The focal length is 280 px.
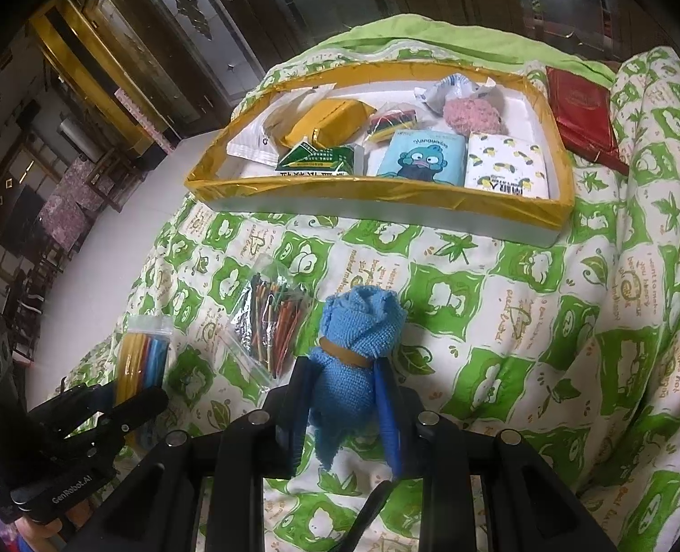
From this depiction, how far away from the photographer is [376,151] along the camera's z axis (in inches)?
8.51

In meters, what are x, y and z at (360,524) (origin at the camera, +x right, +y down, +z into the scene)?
(0.011, 0.125, 0.097)

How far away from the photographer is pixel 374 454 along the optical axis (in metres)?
0.112

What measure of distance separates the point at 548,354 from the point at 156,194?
2.232 metres

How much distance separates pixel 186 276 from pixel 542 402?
271 millimetres

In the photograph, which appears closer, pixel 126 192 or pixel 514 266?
pixel 514 266

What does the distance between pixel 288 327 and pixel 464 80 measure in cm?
24.8

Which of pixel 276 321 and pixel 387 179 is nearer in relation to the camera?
pixel 387 179

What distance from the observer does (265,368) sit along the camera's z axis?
0.156 metres

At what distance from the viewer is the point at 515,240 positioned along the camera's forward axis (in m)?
0.140

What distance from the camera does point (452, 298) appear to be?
0.460ft

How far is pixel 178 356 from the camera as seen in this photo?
0.187 m

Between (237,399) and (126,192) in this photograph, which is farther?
(126,192)

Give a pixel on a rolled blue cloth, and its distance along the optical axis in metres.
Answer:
(353, 342), 0.112 metres

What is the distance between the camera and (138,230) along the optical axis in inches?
58.85

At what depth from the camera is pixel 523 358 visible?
0.111 m

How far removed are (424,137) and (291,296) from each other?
147 millimetres

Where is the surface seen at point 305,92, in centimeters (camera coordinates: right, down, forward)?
(-3.6, -19.7, 24.8)

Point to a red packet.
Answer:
[582, 113]
